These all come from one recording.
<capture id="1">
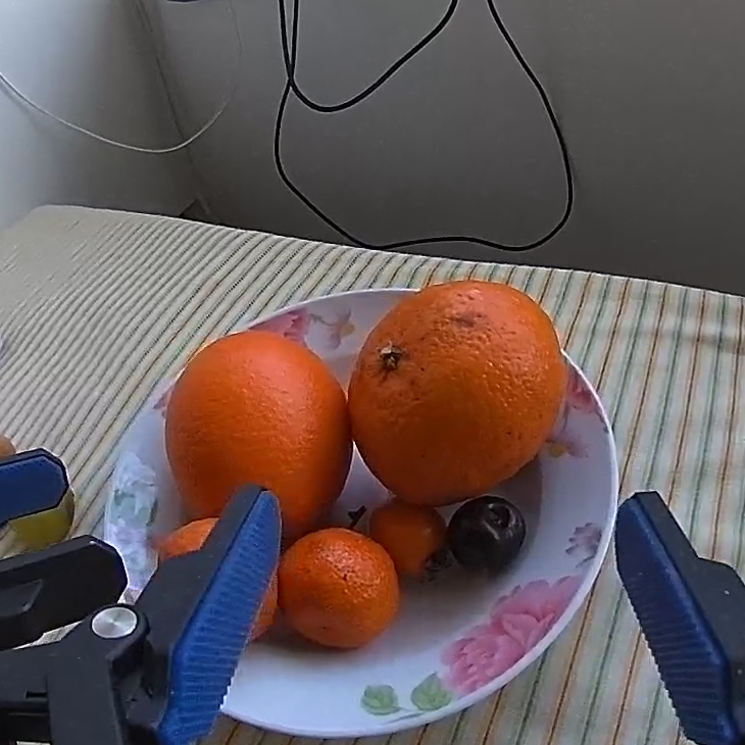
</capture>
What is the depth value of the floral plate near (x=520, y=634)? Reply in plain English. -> The depth is 0.157 m.
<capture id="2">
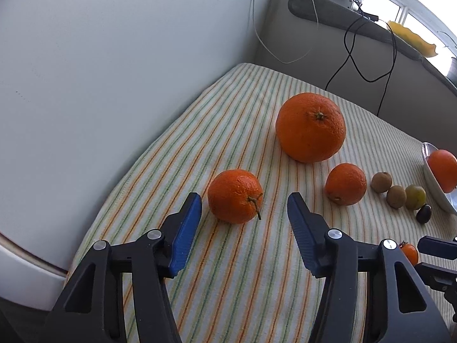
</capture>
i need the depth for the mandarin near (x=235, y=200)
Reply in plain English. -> Estimated at 0.109 m.
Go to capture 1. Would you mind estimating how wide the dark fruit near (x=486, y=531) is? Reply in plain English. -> Probably around 0.024 m.
